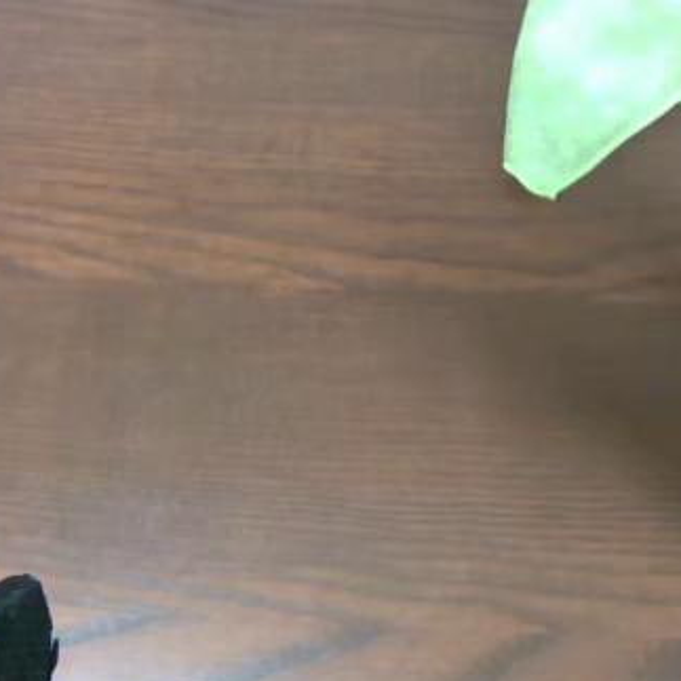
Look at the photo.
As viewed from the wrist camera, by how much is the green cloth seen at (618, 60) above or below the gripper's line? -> up: 7.5 centimeters
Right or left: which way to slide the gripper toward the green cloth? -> right
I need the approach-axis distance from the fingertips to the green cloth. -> 39.2 centimeters
